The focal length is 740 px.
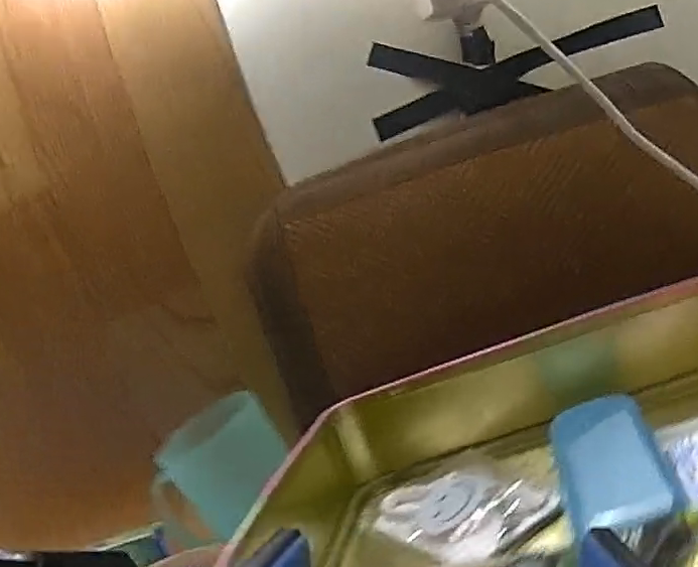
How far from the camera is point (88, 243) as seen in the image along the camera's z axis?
578mm

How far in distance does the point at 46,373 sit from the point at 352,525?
313mm

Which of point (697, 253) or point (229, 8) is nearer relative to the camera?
point (697, 253)

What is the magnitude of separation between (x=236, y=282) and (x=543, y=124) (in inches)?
10.07

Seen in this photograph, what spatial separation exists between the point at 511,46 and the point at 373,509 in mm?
345

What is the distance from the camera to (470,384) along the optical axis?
0.47 metres

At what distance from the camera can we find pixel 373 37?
1.783 feet

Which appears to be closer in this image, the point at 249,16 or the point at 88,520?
the point at 249,16

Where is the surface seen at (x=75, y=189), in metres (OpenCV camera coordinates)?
(-0.220, -0.078, 0.572)

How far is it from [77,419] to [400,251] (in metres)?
0.31

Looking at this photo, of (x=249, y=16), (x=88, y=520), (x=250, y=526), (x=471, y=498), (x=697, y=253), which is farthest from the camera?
(x=88, y=520)

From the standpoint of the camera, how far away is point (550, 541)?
1.107ft

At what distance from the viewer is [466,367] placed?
467 millimetres

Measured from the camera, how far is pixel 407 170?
0.53m

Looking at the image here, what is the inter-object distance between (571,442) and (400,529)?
4.46 inches

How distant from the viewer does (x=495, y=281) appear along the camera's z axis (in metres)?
0.52

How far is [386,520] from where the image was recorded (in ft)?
1.40

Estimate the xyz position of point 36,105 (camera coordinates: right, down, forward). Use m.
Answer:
(-0.255, -0.148, 0.564)

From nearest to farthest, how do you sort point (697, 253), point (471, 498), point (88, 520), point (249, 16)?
1. point (471, 498)
2. point (697, 253)
3. point (249, 16)
4. point (88, 520)

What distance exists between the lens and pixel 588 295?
0.51 meters

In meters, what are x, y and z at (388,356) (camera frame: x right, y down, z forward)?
(0.028, 0.051, 0.532)

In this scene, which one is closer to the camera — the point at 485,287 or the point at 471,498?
the point at 471,498

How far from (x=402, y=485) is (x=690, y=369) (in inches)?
7.70
